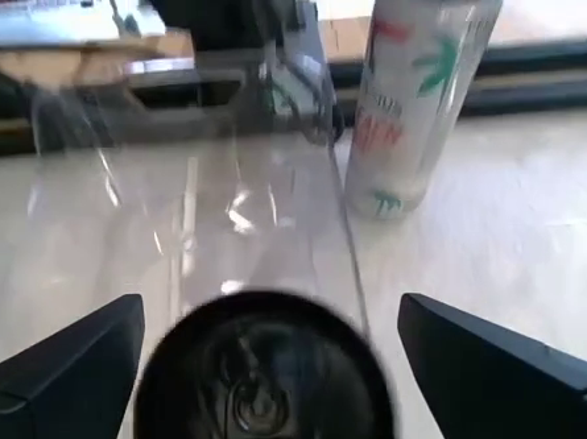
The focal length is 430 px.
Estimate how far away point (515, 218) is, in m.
0.295
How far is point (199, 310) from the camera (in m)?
0.097
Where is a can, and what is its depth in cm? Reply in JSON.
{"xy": [429, 33], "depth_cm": 19.3}
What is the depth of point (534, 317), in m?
0.253
